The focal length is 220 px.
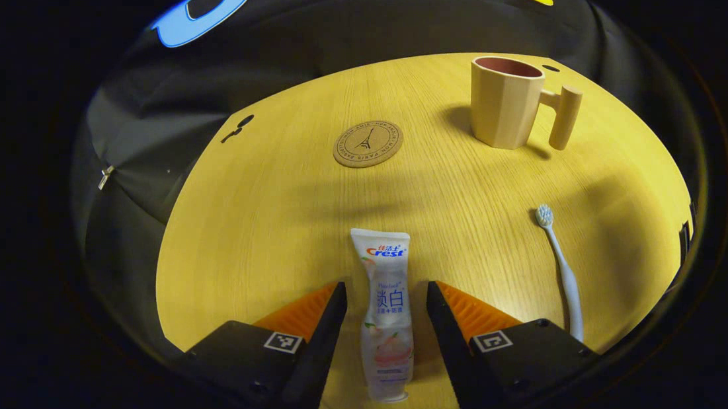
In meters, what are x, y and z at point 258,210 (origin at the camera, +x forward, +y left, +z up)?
(0.255, 0.140, -0.010)

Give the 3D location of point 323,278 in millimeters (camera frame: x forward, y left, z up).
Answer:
(180, 38, -76)

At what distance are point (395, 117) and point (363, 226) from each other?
0.195 m

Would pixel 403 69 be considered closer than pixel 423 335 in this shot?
No

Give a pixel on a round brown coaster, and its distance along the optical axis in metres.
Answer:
(367,144), 0.264 metres

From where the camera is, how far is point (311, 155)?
0.938ft

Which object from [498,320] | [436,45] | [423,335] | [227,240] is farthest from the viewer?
[436,45]

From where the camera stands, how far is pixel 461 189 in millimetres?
190

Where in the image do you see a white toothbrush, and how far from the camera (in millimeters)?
(561, 263), 113 millimeters

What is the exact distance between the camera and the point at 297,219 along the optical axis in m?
0.227

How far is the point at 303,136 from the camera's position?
12.69 inches

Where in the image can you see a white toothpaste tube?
(385,310)

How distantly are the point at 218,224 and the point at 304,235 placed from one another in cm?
16.8

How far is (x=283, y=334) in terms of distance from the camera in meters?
0.073

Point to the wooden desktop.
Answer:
(281, 217)

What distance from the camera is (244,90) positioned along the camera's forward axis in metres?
0.455

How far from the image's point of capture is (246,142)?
1.238ft

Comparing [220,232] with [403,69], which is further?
[403,69]

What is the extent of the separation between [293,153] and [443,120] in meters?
0.226

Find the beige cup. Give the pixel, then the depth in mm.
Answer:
(507, 110), 154 mm

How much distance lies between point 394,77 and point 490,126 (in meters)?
0.296

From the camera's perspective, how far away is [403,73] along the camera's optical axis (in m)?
0.382
